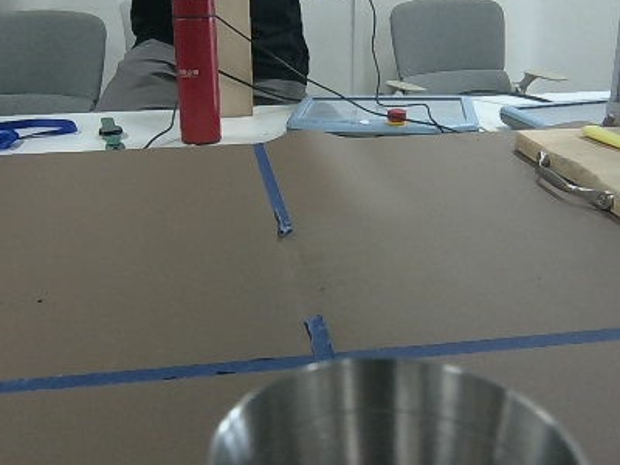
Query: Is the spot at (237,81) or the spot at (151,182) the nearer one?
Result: spot at (151,182)
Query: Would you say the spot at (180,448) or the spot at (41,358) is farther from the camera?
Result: spot at (41,358)
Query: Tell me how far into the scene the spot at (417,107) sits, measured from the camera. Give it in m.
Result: 1.192
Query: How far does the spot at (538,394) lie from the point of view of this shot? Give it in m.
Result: 0.312
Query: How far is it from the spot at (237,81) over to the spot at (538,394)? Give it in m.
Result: 1.050
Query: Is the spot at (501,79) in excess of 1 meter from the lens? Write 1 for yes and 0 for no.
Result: 1
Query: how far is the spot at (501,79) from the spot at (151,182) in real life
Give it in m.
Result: 2.102
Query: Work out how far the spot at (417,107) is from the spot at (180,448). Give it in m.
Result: 0.982
